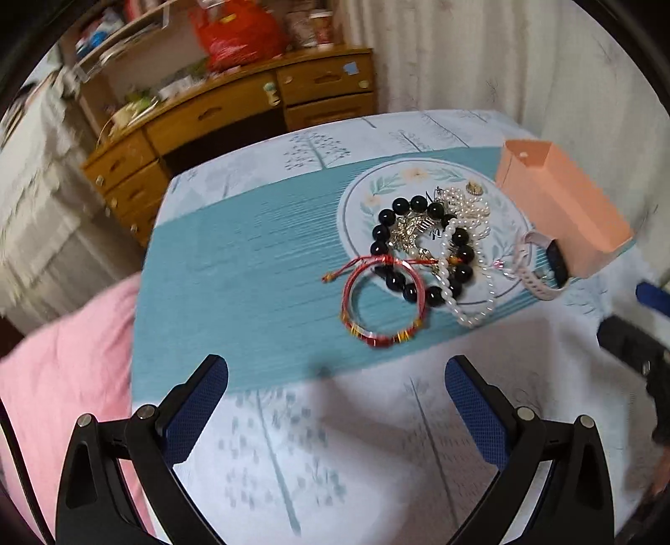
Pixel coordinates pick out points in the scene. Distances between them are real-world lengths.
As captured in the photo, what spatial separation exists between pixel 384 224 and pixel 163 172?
3.088ft

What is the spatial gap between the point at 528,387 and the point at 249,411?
0.653ft

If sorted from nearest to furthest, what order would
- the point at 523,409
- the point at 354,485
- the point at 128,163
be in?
the point at 523,409 < the point at 354,485 < the point at 128,163

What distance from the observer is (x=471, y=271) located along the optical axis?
173 mm

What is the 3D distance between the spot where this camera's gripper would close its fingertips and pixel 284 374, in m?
0.06

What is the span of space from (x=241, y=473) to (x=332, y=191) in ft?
0.87

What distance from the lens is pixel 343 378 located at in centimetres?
16.2

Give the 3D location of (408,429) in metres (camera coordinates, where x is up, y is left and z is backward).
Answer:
(-0.090, -0.047, -0.138)

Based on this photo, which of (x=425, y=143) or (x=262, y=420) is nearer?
(x=262, y=420)

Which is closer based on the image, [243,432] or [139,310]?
[243,432]

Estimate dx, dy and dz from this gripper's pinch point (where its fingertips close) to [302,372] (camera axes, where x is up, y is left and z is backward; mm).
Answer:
(-25, 20, -37)

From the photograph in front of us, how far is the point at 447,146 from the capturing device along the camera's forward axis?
0.958 feet

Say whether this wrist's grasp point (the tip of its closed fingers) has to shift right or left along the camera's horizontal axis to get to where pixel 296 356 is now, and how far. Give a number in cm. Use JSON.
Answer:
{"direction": "left", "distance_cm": 2.6}

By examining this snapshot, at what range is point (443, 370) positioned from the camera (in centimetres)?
15.4

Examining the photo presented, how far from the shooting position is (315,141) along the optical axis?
33.0 cm

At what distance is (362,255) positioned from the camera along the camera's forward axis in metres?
0.21

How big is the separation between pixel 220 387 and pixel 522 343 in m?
0.20

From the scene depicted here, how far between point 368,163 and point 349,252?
13.8 centimetres

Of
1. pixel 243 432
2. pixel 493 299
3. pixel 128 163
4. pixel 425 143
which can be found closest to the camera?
pixel 243 432

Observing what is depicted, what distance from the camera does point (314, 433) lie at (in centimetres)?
14.4

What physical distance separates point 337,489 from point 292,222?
0.23 m

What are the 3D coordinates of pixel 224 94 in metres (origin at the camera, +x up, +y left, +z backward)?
(0.614, 0.353, -0.614)

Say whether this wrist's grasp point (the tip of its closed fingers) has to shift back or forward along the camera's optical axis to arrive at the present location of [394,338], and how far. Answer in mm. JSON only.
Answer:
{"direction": "forward", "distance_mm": 36}

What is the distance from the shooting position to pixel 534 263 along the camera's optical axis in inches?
7.24

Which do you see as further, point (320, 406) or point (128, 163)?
point (128, 163)

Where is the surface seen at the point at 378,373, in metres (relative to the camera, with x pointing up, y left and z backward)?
(-0.058, -0.030, -0.160)

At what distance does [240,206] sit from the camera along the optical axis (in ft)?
0.89
